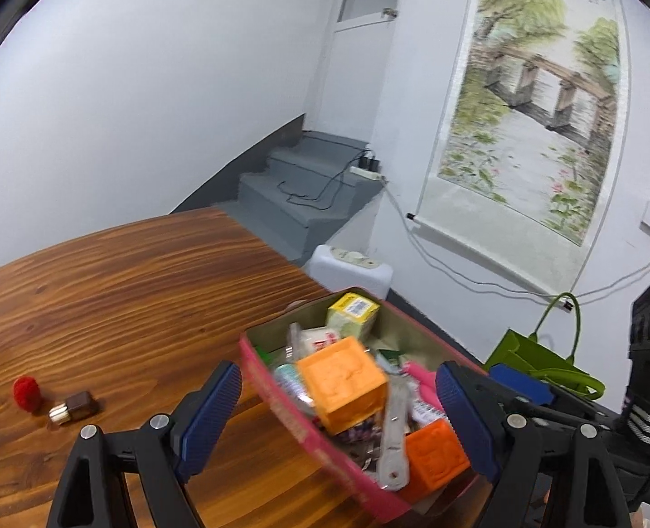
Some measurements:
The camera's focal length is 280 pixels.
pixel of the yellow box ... <352, 315>
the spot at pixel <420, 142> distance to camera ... 116.2 cm
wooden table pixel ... <120, 294>
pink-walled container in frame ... Yes
